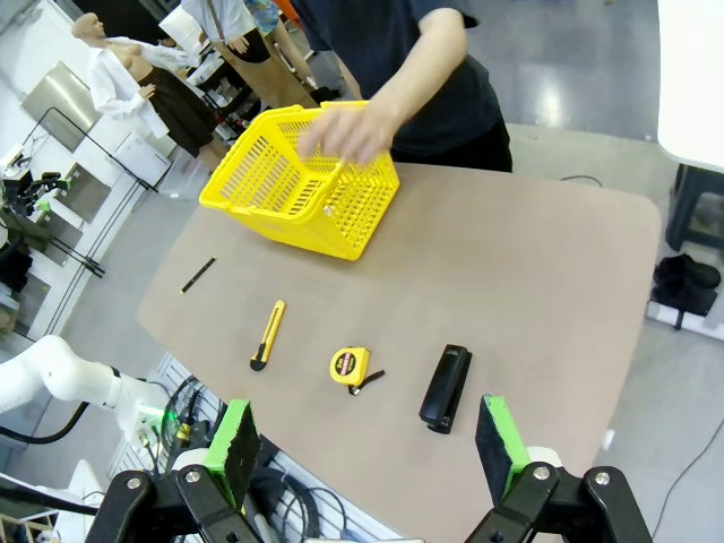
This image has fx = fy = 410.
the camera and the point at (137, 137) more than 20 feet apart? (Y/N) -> N.
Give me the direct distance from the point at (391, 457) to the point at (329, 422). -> 0.4 feet.
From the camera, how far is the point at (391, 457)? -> 1.8 feet.
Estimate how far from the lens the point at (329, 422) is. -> 2.1 feet.
